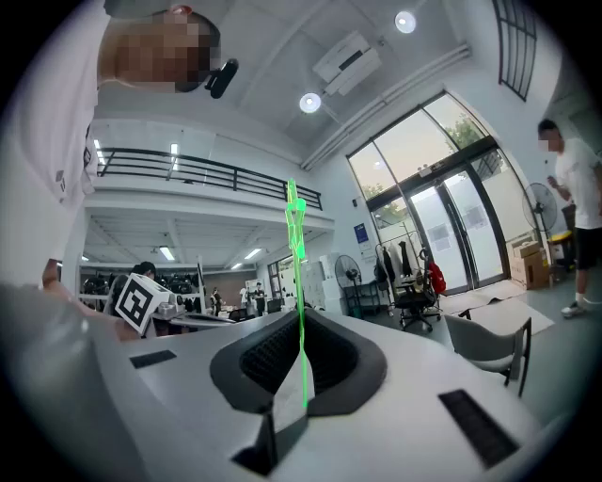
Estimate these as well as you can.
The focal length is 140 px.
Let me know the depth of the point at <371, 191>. The point at <371, 191> sits about 347.8 centimetres away.
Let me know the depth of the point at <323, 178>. The point at <323, 178> sits about 445.1 centimetres away.
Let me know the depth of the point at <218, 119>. The point at <218, 119> sits about 265.8 centimetres away.
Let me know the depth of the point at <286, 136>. The point at <286, 136> sits about 400.8 centimetres away.
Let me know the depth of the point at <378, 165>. The point at <378, 165> sits about 333.2 centimetres away.
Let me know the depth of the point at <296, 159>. The point at <296, 159> sits about 429.3 centimetres away.
